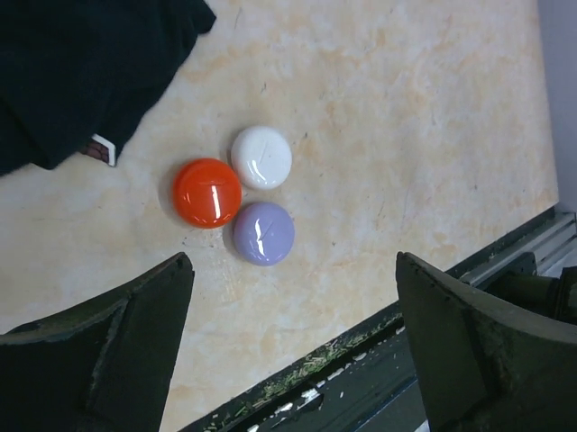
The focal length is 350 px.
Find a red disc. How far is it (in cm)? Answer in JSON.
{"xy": [207, 193], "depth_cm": 23.6}
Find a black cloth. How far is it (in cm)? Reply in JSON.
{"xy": [87, 65], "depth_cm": 17.8}
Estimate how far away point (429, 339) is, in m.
0.115
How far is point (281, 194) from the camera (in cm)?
29.5
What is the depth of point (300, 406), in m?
0.303
